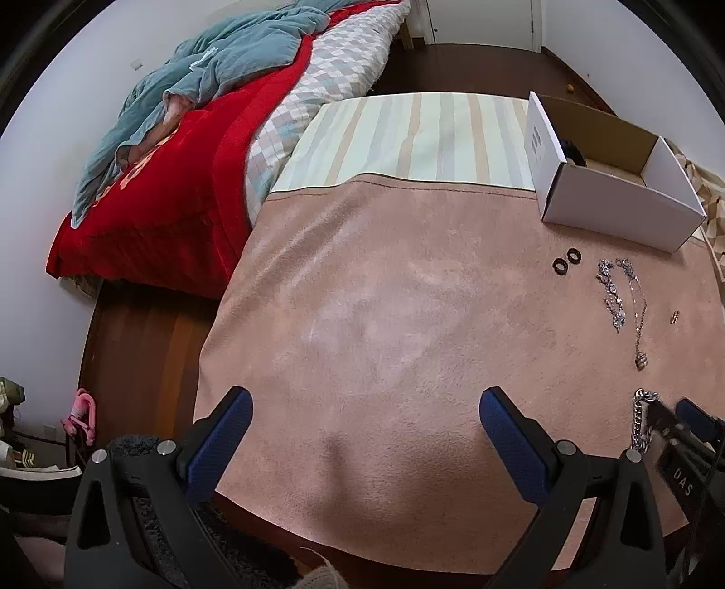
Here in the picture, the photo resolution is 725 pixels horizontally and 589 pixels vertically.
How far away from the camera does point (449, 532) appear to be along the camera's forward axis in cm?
13.6

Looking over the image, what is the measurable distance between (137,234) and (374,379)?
0.549 meters

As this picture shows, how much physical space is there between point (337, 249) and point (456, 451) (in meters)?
0.184

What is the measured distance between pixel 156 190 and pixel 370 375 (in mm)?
444

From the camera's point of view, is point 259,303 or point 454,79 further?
point 454,79

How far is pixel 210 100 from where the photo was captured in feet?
1.501

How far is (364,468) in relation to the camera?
16.8 cm

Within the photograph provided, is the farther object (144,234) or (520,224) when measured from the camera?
(144,234)

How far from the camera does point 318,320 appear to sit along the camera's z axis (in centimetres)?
21.7

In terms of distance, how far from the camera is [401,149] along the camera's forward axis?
26.6cm

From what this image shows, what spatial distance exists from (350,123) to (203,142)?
21.8 centimetres

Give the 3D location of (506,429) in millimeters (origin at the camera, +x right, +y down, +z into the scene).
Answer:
(50, 43, 83)

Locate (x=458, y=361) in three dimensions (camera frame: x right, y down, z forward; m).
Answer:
(0.064, 0.037, 0.180)

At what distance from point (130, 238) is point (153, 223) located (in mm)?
145

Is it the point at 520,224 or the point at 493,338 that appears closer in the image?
the point at 493,338

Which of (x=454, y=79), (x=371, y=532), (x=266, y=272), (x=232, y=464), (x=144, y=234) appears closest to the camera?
(x=371, y=532)

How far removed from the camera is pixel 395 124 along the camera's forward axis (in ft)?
0.958

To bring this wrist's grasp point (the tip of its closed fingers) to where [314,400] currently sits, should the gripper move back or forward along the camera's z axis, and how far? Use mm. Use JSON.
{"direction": "forward", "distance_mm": 63}

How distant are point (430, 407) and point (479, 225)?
5.95 inches

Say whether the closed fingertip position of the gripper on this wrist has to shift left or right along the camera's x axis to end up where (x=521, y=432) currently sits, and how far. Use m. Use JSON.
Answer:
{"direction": "right", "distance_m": 0.051}

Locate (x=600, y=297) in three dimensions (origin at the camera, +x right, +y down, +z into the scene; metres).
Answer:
(0.190, -0.008, 0.164)

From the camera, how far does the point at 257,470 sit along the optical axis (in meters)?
0.182

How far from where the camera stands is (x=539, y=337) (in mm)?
170

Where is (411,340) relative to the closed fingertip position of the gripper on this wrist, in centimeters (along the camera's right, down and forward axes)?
(3.3, -1.2, 6.3)

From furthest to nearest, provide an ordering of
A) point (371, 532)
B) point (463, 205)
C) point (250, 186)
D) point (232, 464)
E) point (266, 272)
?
point (250, 186), point (266, 272), point (463, 205), point (232, 464), point (371, 532)

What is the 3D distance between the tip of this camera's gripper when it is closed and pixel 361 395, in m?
0.063

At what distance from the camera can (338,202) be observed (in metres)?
0.255
